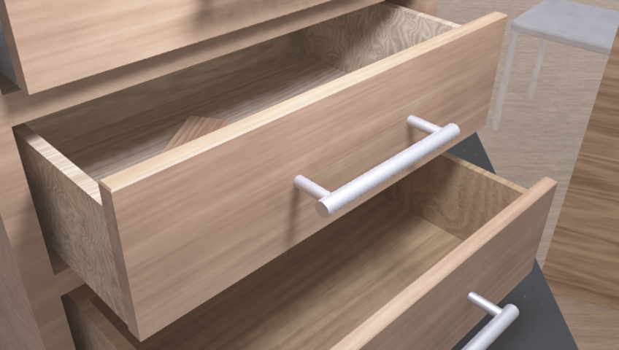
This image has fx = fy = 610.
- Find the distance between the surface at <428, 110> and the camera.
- 45.1cm.
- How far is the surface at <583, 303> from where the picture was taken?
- 174.4cm.
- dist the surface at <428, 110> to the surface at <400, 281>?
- 17.1cm.
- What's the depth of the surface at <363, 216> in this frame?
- 62.2cm.
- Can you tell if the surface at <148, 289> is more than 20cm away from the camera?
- Yes.
